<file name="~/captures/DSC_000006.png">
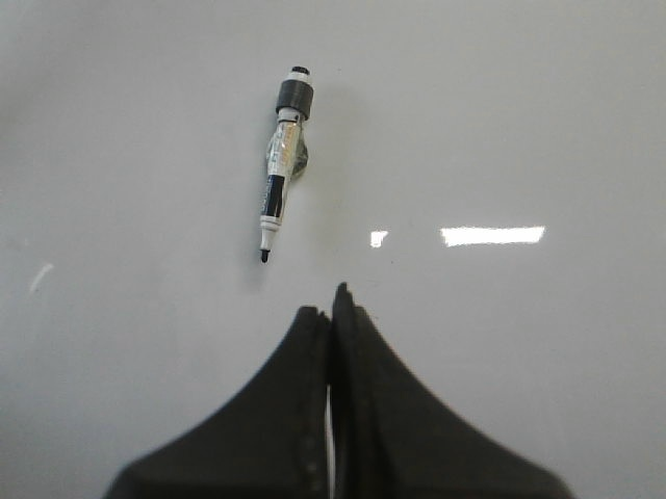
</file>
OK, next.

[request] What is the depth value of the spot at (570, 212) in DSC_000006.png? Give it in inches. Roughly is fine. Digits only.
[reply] 14
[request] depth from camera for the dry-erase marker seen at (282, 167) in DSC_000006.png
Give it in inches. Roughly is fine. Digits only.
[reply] 14
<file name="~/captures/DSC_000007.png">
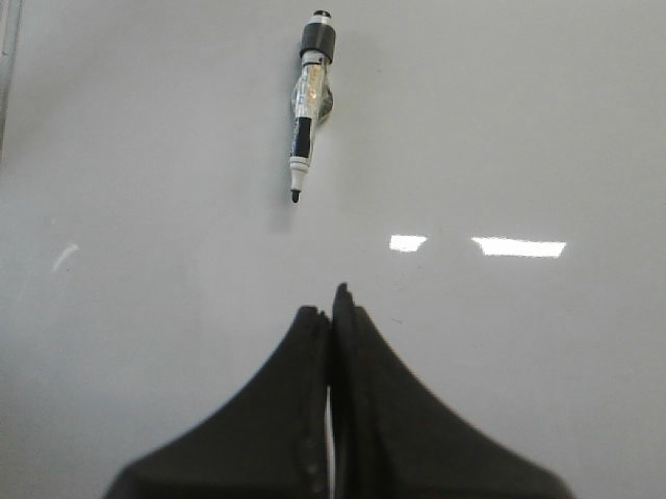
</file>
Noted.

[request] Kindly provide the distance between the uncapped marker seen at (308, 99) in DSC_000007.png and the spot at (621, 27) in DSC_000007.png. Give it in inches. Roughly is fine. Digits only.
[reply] 9
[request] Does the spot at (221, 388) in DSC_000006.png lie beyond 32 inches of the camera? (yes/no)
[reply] no
